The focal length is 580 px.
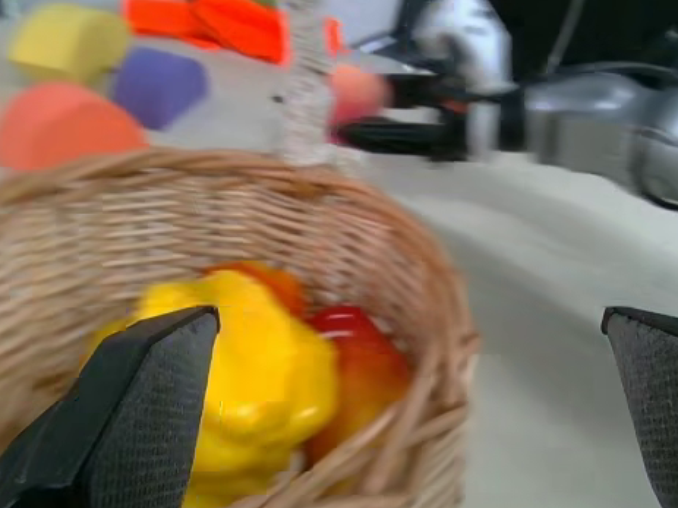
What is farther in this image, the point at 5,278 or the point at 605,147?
the point at 605,147

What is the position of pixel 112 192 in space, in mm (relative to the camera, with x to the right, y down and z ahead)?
(-96, -26, 249)

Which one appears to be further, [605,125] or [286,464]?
[605,125]

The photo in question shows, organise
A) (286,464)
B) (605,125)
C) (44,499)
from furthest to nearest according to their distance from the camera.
(605,125) → (286,464) → (44,499)

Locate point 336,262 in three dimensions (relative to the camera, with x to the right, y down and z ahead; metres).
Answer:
(-0.001, 0.004, 0.272)

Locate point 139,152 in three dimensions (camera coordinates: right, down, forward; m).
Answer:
(-0.084, -0.043, 0.249)

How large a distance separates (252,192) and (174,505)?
0.663ft

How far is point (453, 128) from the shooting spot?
0.36 metres

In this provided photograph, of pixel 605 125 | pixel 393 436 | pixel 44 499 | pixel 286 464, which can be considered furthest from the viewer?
pixel 605 125

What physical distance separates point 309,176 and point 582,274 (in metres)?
0.26

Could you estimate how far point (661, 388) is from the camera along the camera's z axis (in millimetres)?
82

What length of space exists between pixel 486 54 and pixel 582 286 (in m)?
0.17

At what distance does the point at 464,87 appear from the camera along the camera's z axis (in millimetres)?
377

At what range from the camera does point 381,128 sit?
0.37 m

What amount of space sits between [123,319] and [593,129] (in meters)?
0.27

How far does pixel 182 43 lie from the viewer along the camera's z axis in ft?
2.44

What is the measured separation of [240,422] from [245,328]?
3.4cm

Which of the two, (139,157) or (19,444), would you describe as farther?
(139,157)

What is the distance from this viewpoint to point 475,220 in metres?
0.46

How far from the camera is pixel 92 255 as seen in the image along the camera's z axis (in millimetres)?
255

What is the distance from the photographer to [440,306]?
0.19 metres

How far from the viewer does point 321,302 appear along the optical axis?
0.28m

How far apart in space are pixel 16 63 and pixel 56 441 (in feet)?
1.85
